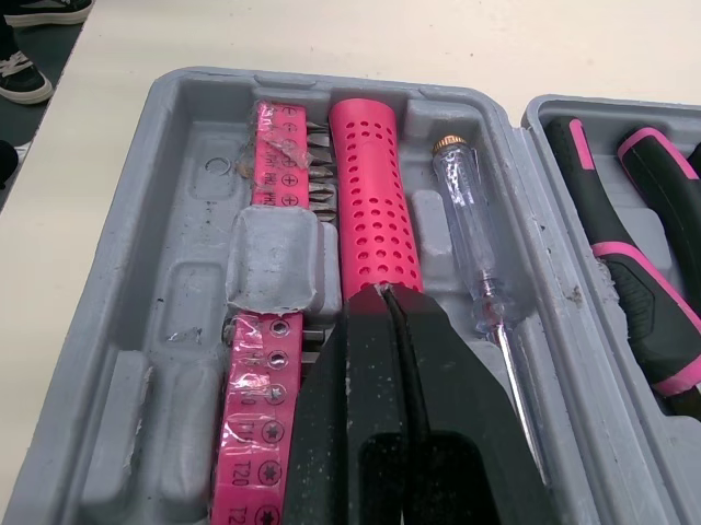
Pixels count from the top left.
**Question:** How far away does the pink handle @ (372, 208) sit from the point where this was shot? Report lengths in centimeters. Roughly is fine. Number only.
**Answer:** 12

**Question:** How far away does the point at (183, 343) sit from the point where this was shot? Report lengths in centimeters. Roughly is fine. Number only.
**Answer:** 10

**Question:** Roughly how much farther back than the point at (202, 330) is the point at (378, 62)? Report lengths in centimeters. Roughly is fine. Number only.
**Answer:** 7

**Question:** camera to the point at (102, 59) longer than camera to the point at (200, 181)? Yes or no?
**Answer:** yes

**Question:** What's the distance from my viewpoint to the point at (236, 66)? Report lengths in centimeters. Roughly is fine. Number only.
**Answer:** 17

